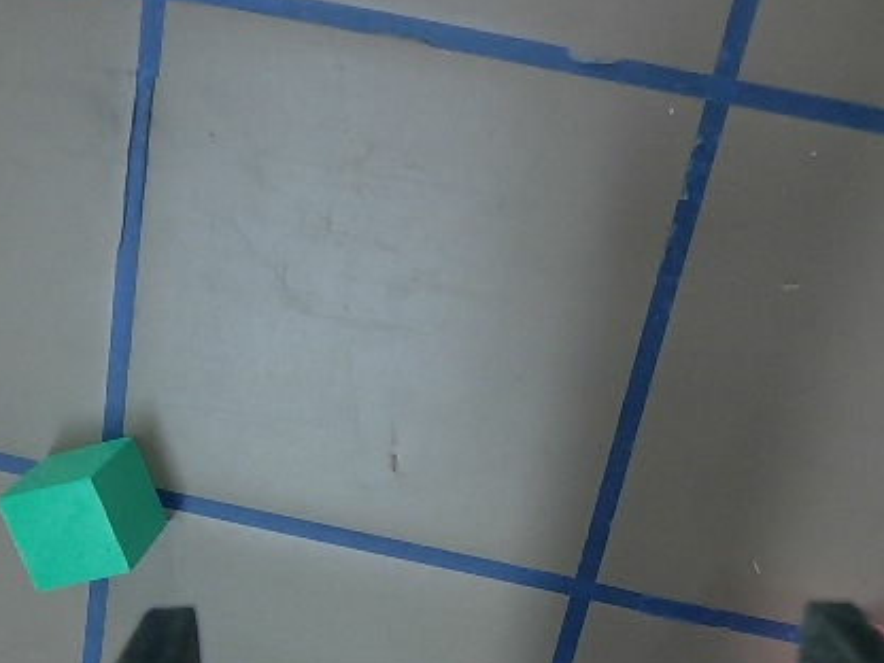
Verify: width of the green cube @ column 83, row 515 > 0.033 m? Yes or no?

Yes.

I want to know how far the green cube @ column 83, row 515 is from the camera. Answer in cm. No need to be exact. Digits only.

44

